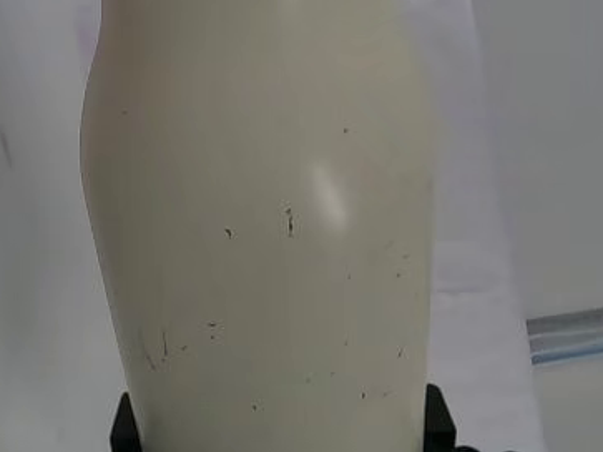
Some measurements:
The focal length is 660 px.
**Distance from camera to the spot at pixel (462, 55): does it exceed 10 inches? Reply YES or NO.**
YES

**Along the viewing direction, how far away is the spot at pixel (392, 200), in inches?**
It's roughly 4.7 inches from the lens.

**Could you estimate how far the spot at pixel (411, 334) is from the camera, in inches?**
I'd say 5.5 inches.

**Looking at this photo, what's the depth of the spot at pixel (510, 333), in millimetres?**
Around 537 millimetres.

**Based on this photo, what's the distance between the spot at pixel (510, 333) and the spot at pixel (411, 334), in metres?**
0.428 metres or so.

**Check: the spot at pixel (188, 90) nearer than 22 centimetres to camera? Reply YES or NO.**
YES

